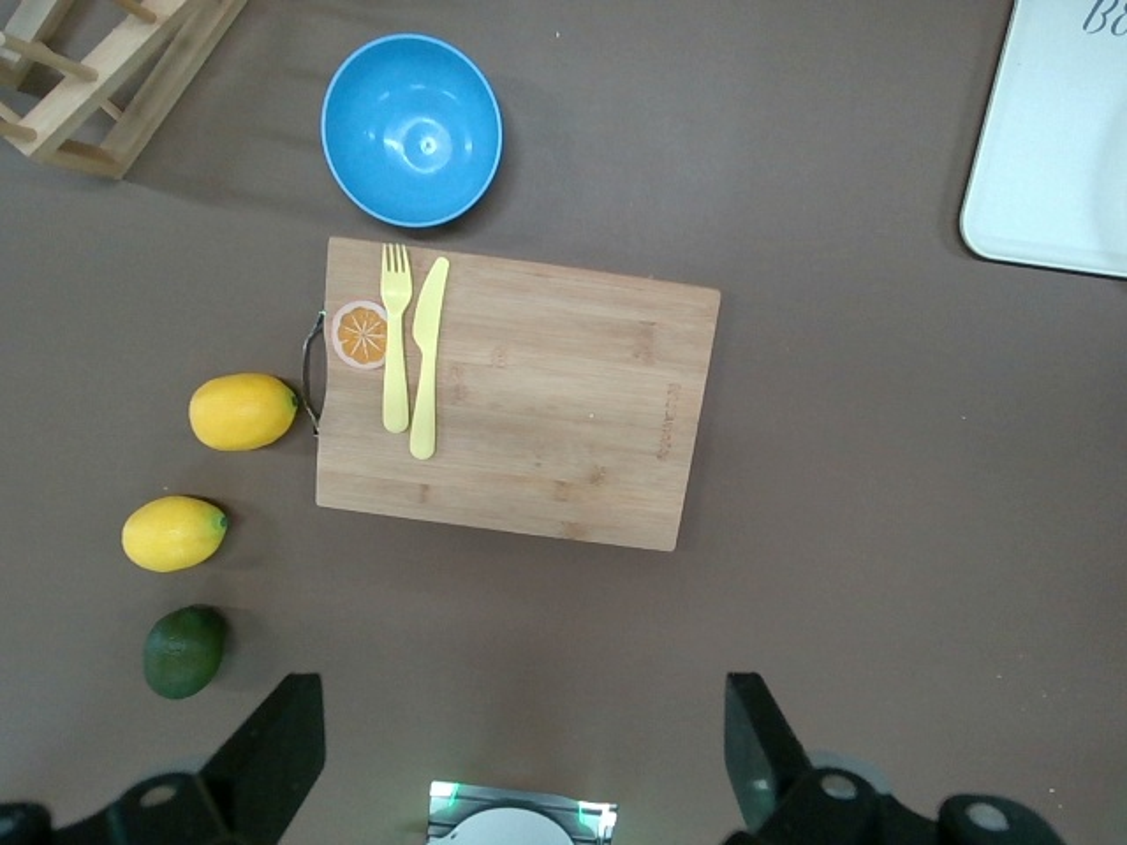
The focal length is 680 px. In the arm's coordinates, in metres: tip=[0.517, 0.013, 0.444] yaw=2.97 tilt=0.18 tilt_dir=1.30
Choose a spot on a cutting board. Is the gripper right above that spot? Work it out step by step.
Cutting board: at (573, 370)
Spot straight below the gripper: (564, 367)
Gap right in the image ≈ 0.008 m
Gap up in the image ≈ -0.003 m
Image right, in the arm's axes = (cos(yaw), sin(yaw)) = (cos(2.97), sin(2.97)) = (-0.985, 0.171)
Image up, in the arm's axes = (-sin(yaw), cos(yaw)) = (-0.171, -0.985)
Move = gap right × image right + gap up × image up = 0.008 × (-0.985, 0.171) + (-0.003) × (-0.171, -0.985) = (-0.007, 0.004) m
Target = tip + move = (0.517, 0.013) + (-0.007, 0.004) = (0.510, 0.017) m
Length of the move = √((-0.007)² + 0.004²) = 0.008 m
Lined up (within 0.02 m)? 0.008 < 0.02, so yes
